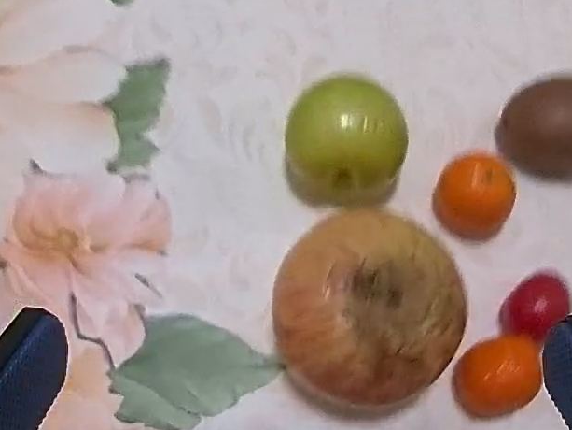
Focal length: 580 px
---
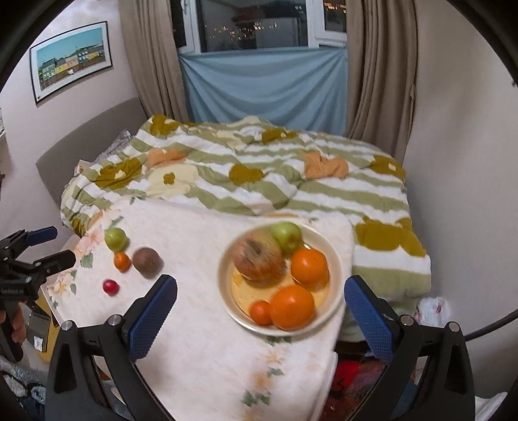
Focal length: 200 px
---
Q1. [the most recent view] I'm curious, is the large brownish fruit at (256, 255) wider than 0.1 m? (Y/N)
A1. N

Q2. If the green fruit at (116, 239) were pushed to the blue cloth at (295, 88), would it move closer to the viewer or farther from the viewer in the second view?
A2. Farther

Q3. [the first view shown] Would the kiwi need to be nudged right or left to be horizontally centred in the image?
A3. Left

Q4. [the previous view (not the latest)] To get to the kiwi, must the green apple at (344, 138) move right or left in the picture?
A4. Right

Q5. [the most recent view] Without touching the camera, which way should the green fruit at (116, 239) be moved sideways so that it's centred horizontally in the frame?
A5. Right

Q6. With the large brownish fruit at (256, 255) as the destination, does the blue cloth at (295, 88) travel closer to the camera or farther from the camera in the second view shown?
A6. Closer

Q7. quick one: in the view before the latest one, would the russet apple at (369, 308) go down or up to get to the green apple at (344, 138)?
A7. Up

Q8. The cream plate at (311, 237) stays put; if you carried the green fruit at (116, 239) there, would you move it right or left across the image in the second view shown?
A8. Right

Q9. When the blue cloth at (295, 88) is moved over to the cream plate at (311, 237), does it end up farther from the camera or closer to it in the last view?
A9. Closer

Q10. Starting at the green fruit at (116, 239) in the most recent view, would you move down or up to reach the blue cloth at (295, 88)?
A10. Up

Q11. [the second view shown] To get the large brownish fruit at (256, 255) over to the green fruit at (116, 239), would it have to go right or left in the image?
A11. Left

